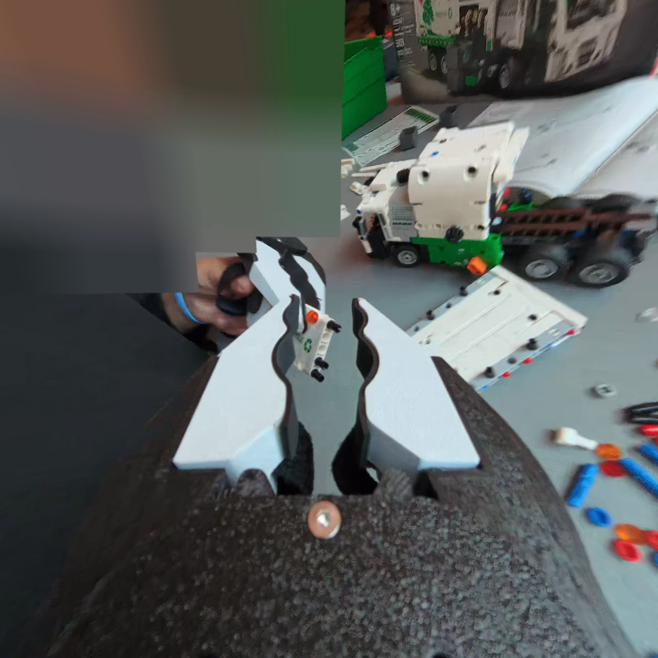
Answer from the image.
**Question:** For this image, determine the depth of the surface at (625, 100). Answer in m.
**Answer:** Around 0.268 meters

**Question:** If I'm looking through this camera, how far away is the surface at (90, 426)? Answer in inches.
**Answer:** Around 6.7 inches

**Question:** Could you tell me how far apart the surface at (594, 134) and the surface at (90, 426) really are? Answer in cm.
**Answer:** Around 47.5 centimeters

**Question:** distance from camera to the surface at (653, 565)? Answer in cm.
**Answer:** Around 12.3 centimeters

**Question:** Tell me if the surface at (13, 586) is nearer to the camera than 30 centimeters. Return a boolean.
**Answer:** True

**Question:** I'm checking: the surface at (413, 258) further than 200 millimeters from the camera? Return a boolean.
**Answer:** True

